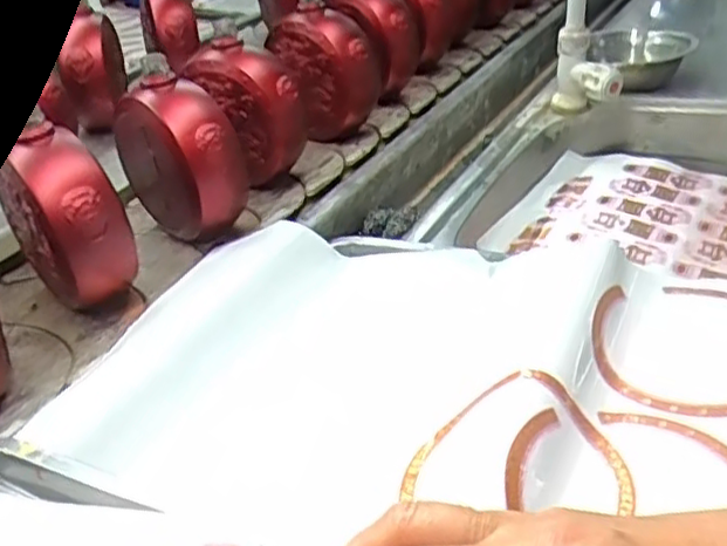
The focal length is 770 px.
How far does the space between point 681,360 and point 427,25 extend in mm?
675

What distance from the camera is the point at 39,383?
0.545m

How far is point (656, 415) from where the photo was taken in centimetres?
46.3

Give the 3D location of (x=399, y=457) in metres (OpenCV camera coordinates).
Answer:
(0.026, 0.133, 0.554)

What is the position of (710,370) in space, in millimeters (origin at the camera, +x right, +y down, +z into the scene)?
(234, 66, 517)

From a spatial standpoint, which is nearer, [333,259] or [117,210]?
[117,210]

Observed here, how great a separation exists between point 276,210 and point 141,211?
0.134m

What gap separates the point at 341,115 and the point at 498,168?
0.184m

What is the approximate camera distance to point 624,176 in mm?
892

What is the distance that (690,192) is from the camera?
2.815ft

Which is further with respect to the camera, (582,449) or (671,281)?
(671,281)

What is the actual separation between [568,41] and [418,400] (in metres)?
0.543

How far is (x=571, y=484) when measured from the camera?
442 millimetres

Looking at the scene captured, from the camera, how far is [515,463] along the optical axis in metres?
0.415

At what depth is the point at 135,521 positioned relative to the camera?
37.1cm

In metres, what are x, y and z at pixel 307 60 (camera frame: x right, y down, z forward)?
(-0.062, -0.236, 0.852)

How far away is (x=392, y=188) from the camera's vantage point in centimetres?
80.1

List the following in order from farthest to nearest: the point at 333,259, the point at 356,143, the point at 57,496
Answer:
the point at 356,143 → the point at 333,259 → the point at 57,496

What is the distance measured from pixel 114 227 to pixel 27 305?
13.4cm

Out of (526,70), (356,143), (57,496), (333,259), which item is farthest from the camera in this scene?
(526,70)

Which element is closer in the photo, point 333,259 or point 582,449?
point 582,449

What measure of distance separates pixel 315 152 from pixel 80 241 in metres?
0.342

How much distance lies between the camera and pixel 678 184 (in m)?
0.881
